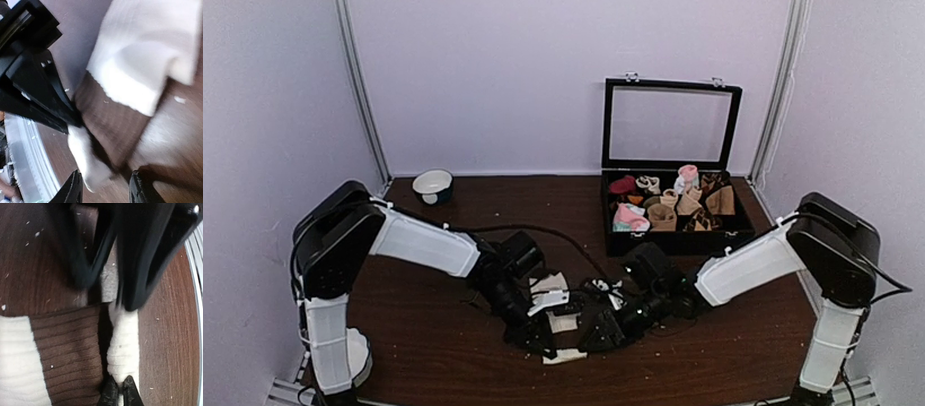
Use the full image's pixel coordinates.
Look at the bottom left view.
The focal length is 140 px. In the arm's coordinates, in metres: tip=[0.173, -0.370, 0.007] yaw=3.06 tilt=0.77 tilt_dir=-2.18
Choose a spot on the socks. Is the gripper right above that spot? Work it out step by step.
Socks: pixel (70, 346)
Spot straight below the gripper: (116, 380)
Error right in the picture ≈ -0.034 m
Error up in the picture ≈ 0.025 m
Picture right, in the arm's axes = (cos(yaw), sin(yaw)) = (cos(3.06), sin(3.06)) = (-0.997, 0.082)
Picture up, in the arm's axes = (-sin(yaw), cos(yaw)) = (-0.082, -0.997)
Move = error right × picture right + error up × picture up = -0.034 × (-0.997, 0.082) + 0.025 × (-0.082, -0.997) = (0.032, -0.028) m
Goal = tip + move = (0.173, -0.370) + (0.032, -0.028) = (0.205, -0.398) m
Length of the move = √(0.032² + (-0.028)²) = 0.043 m
Lined up (within 0.02 m)? 0.043 ≥ 0.02, so no
